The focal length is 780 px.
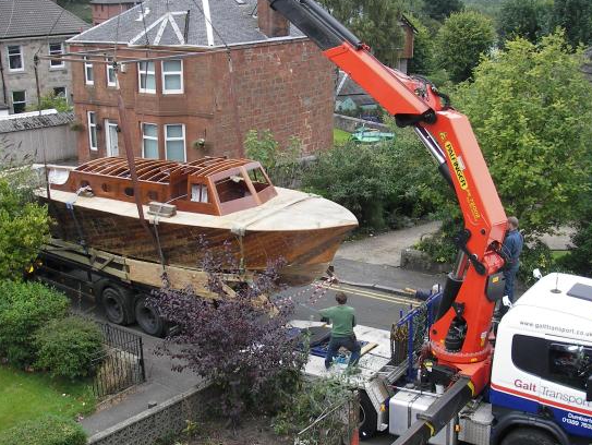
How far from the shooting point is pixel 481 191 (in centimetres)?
1122

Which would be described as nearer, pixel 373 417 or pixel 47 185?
pixel 373 417

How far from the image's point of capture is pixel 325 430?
36.6 feet

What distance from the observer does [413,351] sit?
12419 mm

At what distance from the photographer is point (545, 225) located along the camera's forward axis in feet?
63.4

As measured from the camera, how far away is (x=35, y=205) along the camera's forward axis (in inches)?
643

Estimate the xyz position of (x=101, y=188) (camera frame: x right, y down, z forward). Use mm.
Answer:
(-4228, -748, 17011)

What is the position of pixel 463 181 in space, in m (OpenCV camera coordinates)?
(2.43, -0.59, 11.32)

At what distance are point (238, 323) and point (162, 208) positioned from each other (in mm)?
4742

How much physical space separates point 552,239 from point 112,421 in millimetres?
16239

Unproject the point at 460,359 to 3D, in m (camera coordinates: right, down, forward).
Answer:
(2.42, 2.01, 11.46)

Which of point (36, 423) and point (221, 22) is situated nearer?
point (36, 423)

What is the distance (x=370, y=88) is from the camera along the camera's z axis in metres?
11.9

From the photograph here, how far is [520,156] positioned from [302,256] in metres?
6.50

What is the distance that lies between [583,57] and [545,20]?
27776mm

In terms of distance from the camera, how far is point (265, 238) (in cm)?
1456

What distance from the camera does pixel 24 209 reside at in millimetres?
16027

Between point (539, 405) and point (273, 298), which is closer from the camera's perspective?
point (539, 405)

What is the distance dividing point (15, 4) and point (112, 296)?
32.9 metres

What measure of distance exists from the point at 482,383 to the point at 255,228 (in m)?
5.16

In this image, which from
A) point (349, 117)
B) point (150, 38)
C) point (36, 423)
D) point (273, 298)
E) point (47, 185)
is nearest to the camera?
point (36, 423)

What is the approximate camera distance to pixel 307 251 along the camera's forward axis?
14.9 metres

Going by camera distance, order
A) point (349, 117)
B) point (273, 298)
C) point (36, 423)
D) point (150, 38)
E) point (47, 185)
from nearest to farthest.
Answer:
point (36, 423)
point (273, 298)
point (47, 185)
point (150, 38)
point (349, 117)
